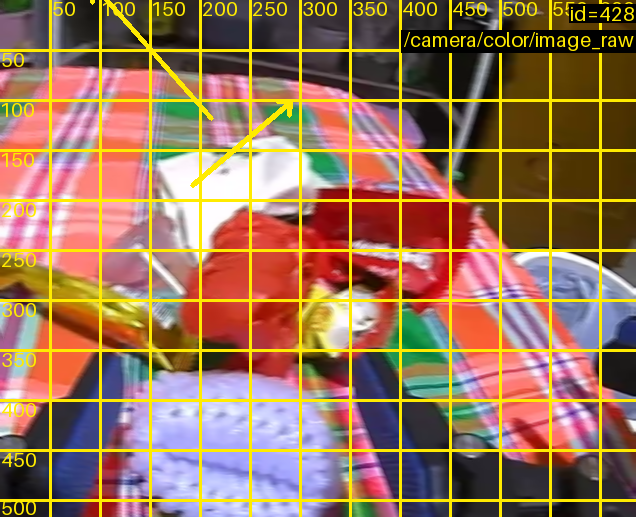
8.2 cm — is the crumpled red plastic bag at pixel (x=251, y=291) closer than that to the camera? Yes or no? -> no
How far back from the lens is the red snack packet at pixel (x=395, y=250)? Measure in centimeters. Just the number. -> 26.6
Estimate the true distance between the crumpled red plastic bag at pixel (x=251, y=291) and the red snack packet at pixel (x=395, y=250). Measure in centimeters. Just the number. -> 14.1
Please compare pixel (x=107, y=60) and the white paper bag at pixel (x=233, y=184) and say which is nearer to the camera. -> white paper bag at pixel (x=233, y=184)
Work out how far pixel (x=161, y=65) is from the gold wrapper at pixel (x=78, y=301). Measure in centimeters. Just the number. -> 123.4
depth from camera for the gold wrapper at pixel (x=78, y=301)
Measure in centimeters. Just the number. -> 17.4
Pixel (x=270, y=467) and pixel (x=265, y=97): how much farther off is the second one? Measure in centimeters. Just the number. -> 36.5
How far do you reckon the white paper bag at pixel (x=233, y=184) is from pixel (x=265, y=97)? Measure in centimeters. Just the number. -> 26.9
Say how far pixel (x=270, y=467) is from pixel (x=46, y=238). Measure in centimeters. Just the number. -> 18.7
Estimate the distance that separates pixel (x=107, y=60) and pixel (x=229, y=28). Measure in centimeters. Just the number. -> 39.4
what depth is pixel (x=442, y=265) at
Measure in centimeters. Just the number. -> 26.4
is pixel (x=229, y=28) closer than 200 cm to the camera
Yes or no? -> yes
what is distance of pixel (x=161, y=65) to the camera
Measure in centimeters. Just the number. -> 119.8
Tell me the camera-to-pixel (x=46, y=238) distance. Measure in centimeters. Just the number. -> 22.4
